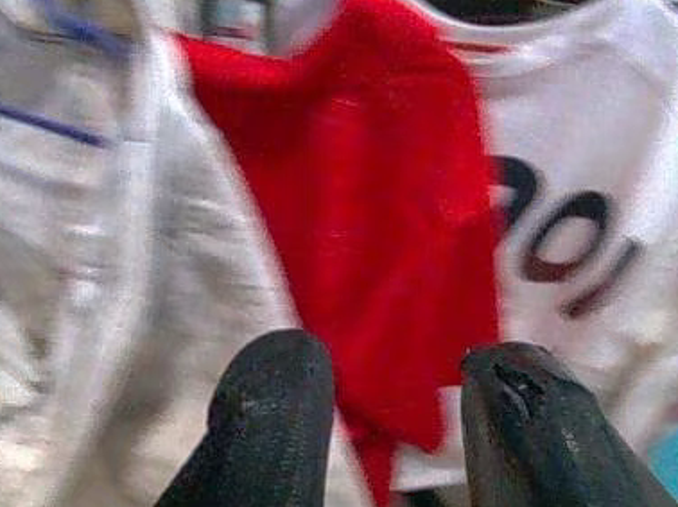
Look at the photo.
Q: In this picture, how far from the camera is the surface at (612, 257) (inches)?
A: 23.9 in.
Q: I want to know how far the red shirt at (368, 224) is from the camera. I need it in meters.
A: 0.479 m.
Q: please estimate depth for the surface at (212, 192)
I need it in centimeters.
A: 36.8 cm.
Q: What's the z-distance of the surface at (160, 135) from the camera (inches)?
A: 14.1 in.
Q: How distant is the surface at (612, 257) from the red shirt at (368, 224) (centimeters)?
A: 24.5 cm.
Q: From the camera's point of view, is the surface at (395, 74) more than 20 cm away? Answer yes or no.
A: Yes.
